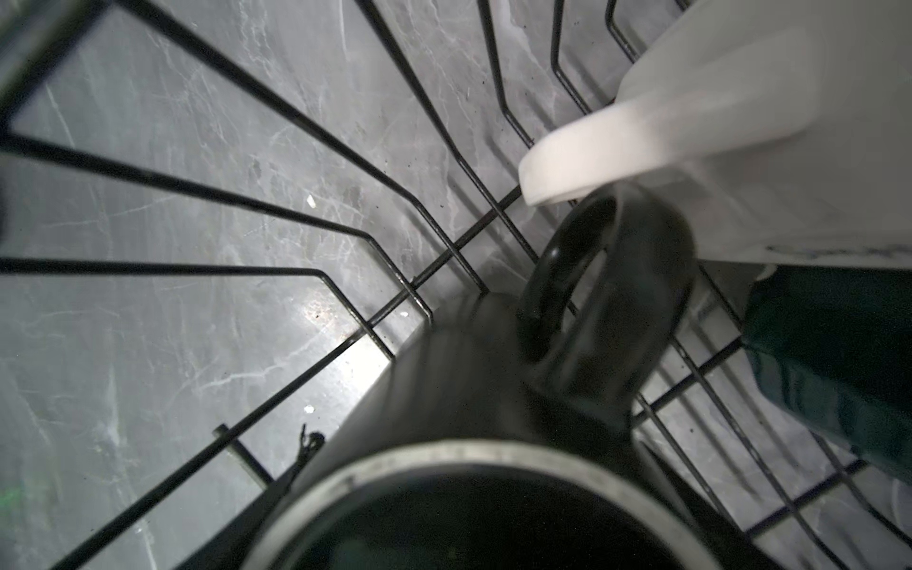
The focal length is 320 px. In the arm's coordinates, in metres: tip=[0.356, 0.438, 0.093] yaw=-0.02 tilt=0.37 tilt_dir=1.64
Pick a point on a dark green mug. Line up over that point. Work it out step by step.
Dark green mug: at (829, 369)
Going straight down, the gripper lands at: (477, 362)
Offset right in the image ≈ 0.112 m
Offset up in the image ≈ 0.022 m (measured parallel to the ground, though from here the point appears below the landing spot)
Image right, in the arm's axes = (cos(yaw), sin(yaw)) = (cos(-0.02), sin(-0.02)) = (1.000, -0.020)
Image up, in the arm's axes = (-sin(yaw), cos(yaw)) = (0.020, 1.000)
Move = offset right · image right + offset up · image up = 0.112 · (1.000, -0.020) + 0.022 · (0.020, 1.000) = (0.112, 0.020) m
Target = tip + move = (0.356, 0.438) + (0.112, 0.020) = (0.468, 0.458) m
Distance to move = √(0.112² + 0.020²) = 0.114 m
Lined up already (within 0.02 m)? 0.114 ≥ 0.02, so no
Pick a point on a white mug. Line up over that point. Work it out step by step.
White mug: at (740, 124)
Going straight down, the gripper lands at: (477, 362)
Offset right in the image ≈ 0.047 m
Offset up in the image ≈ 0.079 m
Image right, in the arm's axes = (cos(yaw), sin(yaw)) = (cos(-0.02), sin(-0.02)) = (1.000, -0.020)
Image up, in the arm's axes = (-sin(yaw), cos(yaw)) = (0.020, 1.000)
Move = offset right · image right + offset up · image up = 0.047 · (1.000, -0.020) + 0.079 · (0.020, 1.000) = (0.049, 0.078) m
Target = tip + move = (0.356, 0.438) + (0.049, 0.078) = (0.405, 0.516) m
Distance to move = √(0.049² + 0.078²) = 0.092 m
Lined up already (within 0.02 m)? 0.092 ≥ 0.02, so no
